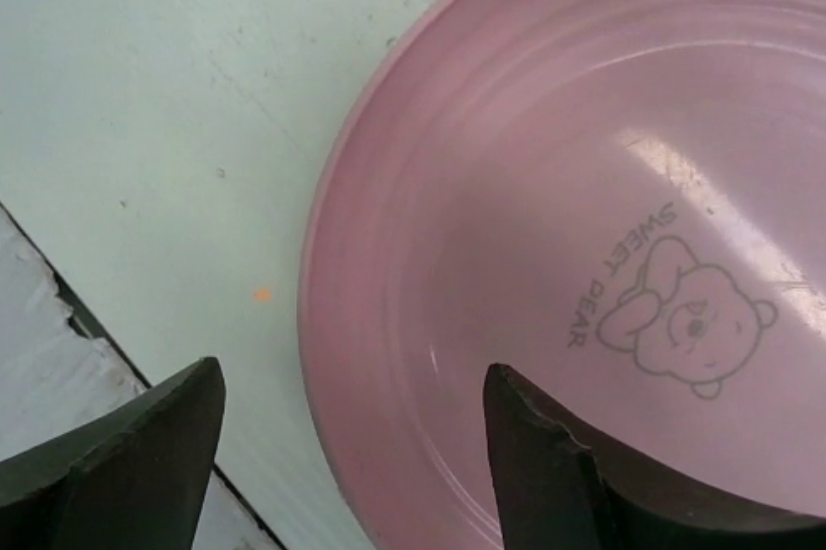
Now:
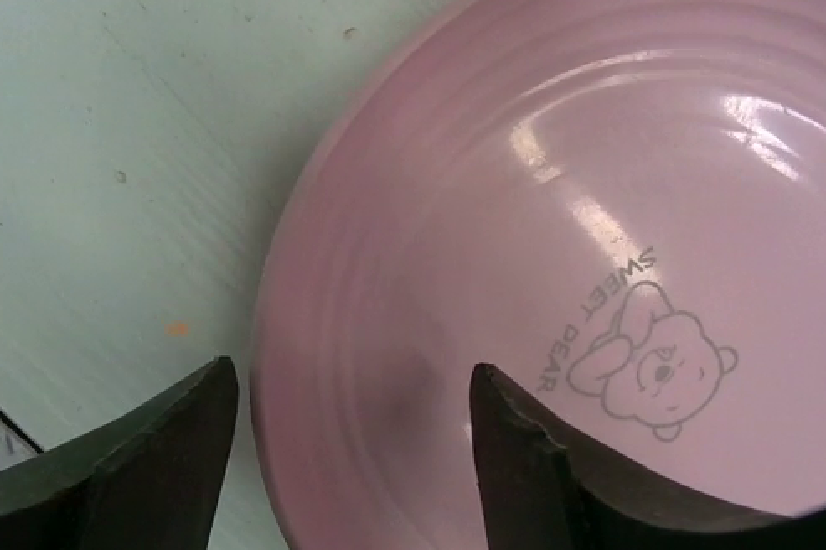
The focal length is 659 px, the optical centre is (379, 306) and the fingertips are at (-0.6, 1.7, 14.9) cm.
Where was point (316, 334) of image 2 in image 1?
[362, 292]
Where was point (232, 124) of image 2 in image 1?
[302, 123]
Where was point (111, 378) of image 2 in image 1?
[210, 336]
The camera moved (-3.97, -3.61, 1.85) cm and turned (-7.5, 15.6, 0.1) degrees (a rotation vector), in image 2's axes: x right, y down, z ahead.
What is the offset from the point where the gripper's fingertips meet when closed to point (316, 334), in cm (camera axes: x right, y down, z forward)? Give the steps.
Match in image 1: (362, 292)
Lens distortion: small
Corrected for the turn = (362, 292) rotated by (7.5, -15.6, -0.1) degrees = (175, 202)
Shift in x = 175 - 316 = -141 px
Pixels from centre = 175 - 379 = -204 px
Depth = (focal length * move right - pixels from centre * move ahead) / shift = (659 * (-3.97) - (-204) * 1.85) / (-141) = (-2616.23 - (-377.4)) / (-141) = -2238.83 / (-141) = 15.9 cm
Right of the camera = (x - centre x) * depth / focal length = (316 - 379) * 15.9 / 659 = -1.5 cm
Down from the camera = (y - centre y) * depth / focal length = (334 - 306) * 15.9 / 659 = 0.7 cm
Offset = (right, down, depth) - fingertips = (-1.5, 0.7, 15.9) - (-0.6, 1.7, 14.9) = (-0.9, -1.0, 1.0) cm
Between the fingers? maybe
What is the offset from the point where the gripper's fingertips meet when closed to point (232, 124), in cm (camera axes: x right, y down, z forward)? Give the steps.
Match in image 1: (302, 123)
Lens distortion: small
Corrected for the turn = (302, 123) rotated by (7.5, -15.6, -0.1) degrees = (100, 8)
Shift in x = 100 - 232 = -132 px
Pixels from centre = 100 - 379 = -279 px
Depth = (focal length * move right - pixels from centre * move ahead) / shift = (659 * (-3.97) - (-279) * 1.85) / (-132) = (-2616.23 - (-516.15)) / (-132) = -2100.08 / (-132) = 15.9 cm
Right of the camera = (x - centre x) * depth / focal length = (232 - 379) * 15.9 / 659 = -3.5 cm
Down from the camera = (y - centre y) * depth / focal length = (124 - 306) * 15.9 / 659 = -4.4 cm
Offset = (right, down, depth) - fingertips = (-3.5, -4.4, 15.9) - (-0.6, 1.7, 14.9) = (-2.9, -6.1, 1.0) cm
Between the fingers? no
